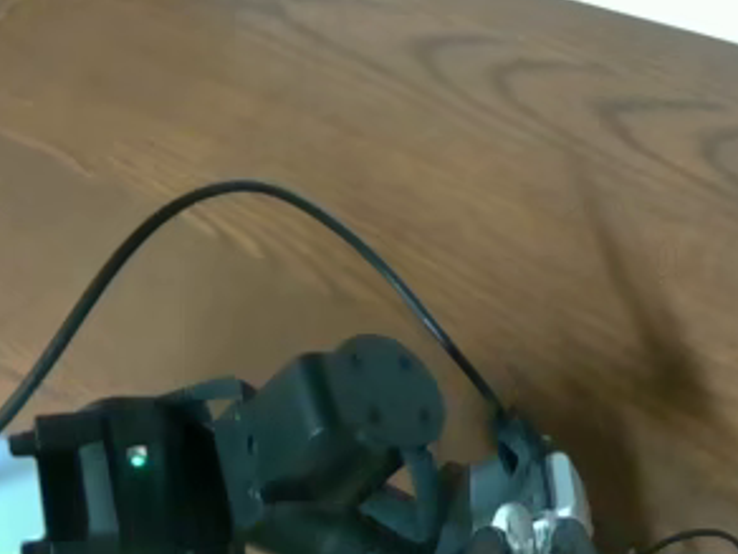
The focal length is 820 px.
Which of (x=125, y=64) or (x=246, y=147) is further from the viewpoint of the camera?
(x=125, y=64)

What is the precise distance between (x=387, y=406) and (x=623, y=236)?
1.122 feet

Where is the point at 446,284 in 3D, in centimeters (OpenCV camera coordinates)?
(6.4, 0.6, 66.6)

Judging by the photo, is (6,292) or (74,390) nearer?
(74,390)

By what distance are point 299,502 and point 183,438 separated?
60 mm

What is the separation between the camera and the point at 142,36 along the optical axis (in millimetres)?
945

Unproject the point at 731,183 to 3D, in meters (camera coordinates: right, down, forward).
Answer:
(0.285, -0.075, 0.612)

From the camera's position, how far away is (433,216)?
0.700 meters

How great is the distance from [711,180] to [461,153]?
21.6 centimetres

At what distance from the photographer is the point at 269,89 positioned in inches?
33.11

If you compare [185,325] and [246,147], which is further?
[246,147]

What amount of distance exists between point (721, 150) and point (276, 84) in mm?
434

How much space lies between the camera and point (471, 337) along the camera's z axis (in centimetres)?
63.6

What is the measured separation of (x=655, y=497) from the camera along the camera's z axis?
53.0 centimetres

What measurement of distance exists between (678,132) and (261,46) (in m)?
0.437

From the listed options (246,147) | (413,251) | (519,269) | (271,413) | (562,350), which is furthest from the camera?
(246,147)

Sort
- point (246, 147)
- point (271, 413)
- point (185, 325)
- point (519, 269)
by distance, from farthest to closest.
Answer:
point (246, 147) → point (185, 325) → point (519, 269) → point (271, 413)

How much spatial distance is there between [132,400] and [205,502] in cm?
5.7

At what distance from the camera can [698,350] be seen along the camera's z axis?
0.563 m

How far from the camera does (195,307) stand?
2.458 ft

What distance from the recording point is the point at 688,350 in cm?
56.6

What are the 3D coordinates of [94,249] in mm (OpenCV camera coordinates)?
(-250, -25, 823)

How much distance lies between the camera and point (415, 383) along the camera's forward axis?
0.378m
